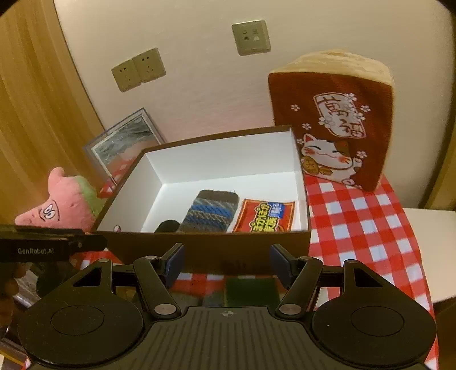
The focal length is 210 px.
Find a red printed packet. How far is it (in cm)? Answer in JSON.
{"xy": [264, 216], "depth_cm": 38.8}
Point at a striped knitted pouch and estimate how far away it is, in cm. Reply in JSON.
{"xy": [212, 212], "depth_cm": 40.5}
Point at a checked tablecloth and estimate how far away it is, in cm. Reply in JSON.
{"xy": [364, 227], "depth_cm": 31.4}
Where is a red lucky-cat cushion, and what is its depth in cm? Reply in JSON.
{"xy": [333, 125], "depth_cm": 32.5}
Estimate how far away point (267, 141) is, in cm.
41.4
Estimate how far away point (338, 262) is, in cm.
29.0
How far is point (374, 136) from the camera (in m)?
0.28
